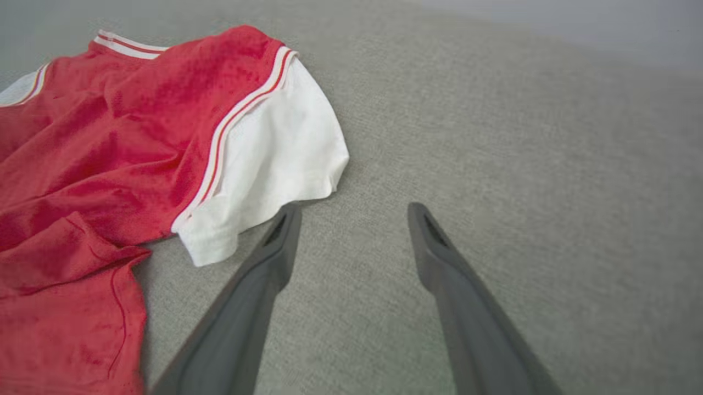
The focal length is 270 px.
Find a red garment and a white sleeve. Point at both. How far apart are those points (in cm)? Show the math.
Red garment: at (106, 137), depth ≈ 19.0 cm
White sleeve: at (286, 154), depth ≈ 17.7 cm
Difference in the image plane ≈ 13.6 cm
Depth difference = 19.0 - 17.7 = 1.3 cm
Total distance = √(difference in the image plane² + depth difference²) = √(13.6² + 1.3²) = 13.7 cm
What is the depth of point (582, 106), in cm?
18.8
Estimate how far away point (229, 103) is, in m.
0.201
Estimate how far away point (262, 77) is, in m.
0.208
